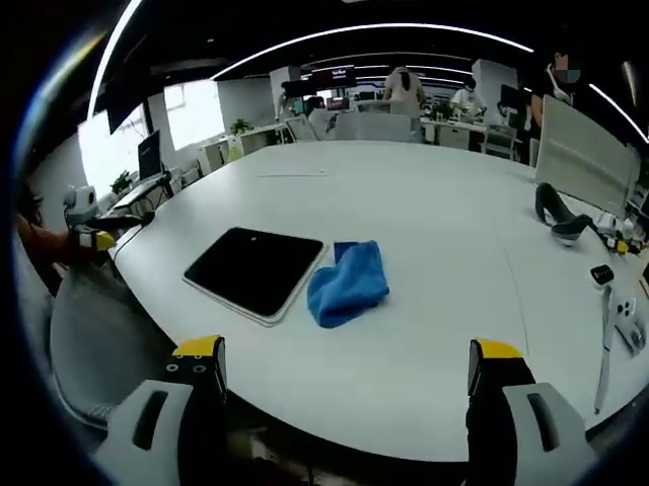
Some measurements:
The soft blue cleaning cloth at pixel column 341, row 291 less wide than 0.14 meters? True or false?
true
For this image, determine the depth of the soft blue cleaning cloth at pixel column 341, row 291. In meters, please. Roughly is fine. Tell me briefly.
Its depth is about 0.24 meters.
